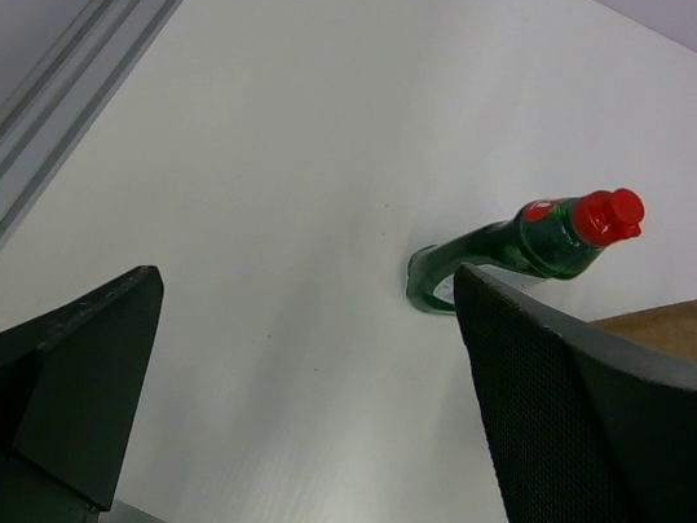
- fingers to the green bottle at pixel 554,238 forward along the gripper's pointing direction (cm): 9.7
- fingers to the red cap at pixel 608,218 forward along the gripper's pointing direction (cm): 9.0
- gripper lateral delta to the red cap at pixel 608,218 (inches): right 6.4
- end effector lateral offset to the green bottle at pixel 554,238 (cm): right 14.6
